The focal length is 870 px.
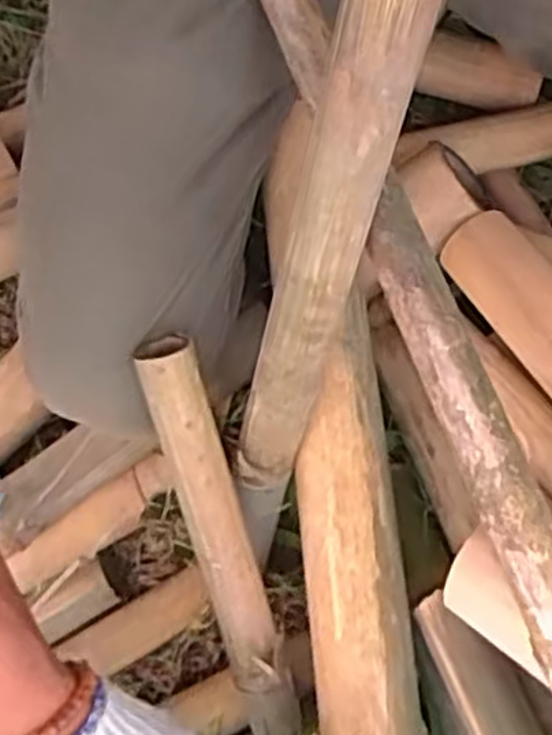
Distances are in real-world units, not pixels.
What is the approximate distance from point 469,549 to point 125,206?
28.4 centimetres

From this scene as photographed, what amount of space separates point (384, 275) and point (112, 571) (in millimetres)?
374

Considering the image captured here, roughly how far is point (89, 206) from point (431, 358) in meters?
0.224

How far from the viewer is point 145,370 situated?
519 mm

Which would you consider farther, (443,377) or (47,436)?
(47,436)

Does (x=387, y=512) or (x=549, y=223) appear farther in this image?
(x=549, y=223)

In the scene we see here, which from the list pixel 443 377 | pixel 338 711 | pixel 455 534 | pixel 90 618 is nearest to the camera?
pixel 443 377

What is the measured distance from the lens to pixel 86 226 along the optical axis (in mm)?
522

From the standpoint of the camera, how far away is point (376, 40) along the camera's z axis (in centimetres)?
32.8

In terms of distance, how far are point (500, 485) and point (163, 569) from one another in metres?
0.358

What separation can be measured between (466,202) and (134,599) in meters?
0.391

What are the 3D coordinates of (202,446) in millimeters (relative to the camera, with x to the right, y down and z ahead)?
(-43, 45, 539)

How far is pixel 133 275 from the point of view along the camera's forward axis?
1.742 feet

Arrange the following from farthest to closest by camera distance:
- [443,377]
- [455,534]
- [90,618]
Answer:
1. [90,618]
2. [455,534]
3. [443,377]

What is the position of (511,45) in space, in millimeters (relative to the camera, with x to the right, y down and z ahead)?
(169, -229, 587)

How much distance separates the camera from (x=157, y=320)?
0.540 m

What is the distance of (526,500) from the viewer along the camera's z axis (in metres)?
0.441

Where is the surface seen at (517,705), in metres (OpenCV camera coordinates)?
(0.146, 0.200, 0.551)

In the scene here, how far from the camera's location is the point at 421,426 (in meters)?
0.654

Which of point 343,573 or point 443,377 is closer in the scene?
point 443,377

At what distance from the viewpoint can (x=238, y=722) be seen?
661mm

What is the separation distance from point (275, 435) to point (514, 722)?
0.219 metres

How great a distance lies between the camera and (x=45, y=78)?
536 mm
